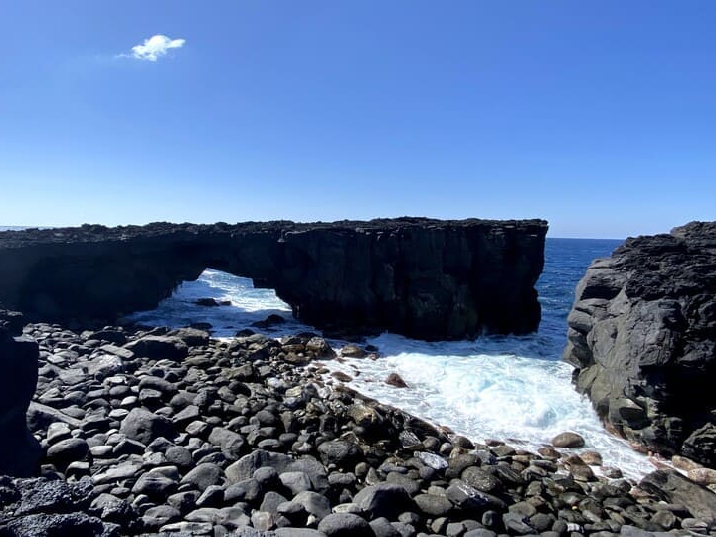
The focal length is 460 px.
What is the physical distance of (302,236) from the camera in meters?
28.0

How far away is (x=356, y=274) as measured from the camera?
27754 mm

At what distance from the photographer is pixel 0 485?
4.42 m

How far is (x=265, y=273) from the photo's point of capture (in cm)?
2945

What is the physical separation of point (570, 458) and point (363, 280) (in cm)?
1625

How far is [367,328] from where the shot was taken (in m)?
26.9

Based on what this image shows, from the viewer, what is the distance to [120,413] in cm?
1215

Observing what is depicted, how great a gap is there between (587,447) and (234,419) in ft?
33.5

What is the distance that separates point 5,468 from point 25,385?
203cm

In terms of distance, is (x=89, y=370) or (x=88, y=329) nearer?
(x=89, y=370)

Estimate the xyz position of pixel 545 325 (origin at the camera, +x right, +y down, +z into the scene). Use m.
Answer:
(12.26, 3.77, 31.64)

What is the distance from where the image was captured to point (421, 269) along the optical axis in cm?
2733

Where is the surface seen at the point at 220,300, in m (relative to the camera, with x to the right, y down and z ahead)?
(-10.42, 2.44, 34.35)

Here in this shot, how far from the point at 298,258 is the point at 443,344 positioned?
1020cm

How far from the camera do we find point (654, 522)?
33.5 ft

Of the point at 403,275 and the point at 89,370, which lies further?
the point at 403,275

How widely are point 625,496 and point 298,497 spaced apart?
25.1 feet

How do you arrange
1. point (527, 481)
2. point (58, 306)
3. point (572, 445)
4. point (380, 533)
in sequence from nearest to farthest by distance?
point (380, 533) < point (527, 481) < point (572, 445) < point (58, 306)

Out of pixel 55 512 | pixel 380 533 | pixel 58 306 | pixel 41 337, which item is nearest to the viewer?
pixel 55 512

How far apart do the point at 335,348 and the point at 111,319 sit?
13.4 m

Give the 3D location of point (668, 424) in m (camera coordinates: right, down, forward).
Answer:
(8.64, 4.35, 13.68)

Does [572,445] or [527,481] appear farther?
[572,445]

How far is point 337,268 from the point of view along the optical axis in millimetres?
27733
